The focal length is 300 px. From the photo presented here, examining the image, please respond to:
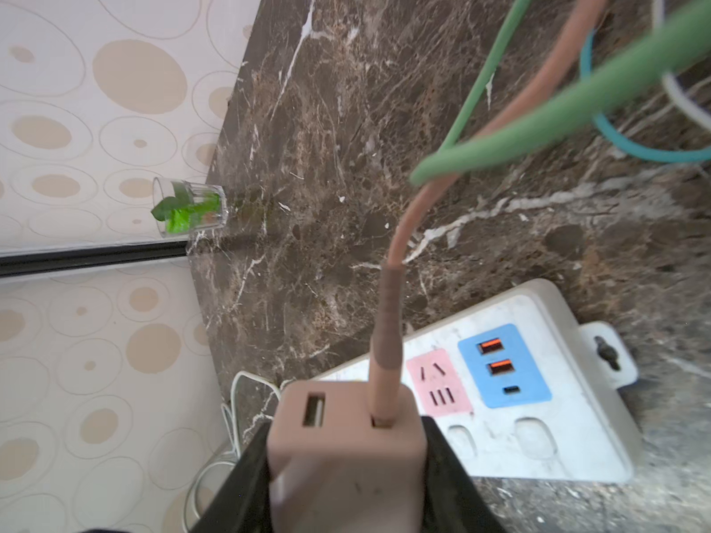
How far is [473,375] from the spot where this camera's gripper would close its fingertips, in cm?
9.0

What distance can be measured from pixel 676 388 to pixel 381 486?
0.14 metres

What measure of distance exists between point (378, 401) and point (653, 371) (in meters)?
0.13

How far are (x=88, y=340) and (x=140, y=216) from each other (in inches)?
10.36

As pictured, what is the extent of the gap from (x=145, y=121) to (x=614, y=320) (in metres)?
0.58

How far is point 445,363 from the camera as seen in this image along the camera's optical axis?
6.71 inches

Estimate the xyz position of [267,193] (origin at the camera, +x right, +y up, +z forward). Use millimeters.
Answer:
(-110, 85, 367)

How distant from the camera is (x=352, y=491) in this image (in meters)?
0.07

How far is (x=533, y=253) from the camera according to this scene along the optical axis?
15.7 centimetres

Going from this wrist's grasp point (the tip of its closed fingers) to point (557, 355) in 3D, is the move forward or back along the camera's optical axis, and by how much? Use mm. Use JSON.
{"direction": "forward", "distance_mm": 32}

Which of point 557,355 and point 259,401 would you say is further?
point 259,401

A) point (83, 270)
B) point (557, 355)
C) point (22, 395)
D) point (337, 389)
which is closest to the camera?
point (337, 389)

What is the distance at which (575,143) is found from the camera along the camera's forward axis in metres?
0.14

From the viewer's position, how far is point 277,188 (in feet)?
1.15

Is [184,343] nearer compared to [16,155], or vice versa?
[16,155]

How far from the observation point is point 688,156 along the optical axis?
11.4 centimetres

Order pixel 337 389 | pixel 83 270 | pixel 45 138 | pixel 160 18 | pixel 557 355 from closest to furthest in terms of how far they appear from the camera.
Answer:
pixel 337 389
pixel 557 355
pixel 160 18
pixel 45 138
pixel 83 270

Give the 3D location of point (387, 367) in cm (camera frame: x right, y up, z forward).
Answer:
(0.7, -2.2, 7.1)

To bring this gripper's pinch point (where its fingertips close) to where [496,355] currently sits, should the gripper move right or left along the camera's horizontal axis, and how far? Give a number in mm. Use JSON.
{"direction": "right", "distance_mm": 71}

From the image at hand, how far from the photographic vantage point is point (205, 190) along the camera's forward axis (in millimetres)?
454

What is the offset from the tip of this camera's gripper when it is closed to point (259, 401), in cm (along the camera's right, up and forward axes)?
(-15.4, -15.4, 38.4)

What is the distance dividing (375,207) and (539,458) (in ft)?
0.56

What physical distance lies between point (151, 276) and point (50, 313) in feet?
0.62

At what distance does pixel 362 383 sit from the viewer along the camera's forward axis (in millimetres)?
85

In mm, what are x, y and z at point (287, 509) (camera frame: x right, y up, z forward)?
(-17, -55, 72)

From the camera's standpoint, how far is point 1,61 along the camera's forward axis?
315 millimetres

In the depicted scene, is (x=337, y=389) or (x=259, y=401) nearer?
(x=337, y=389)
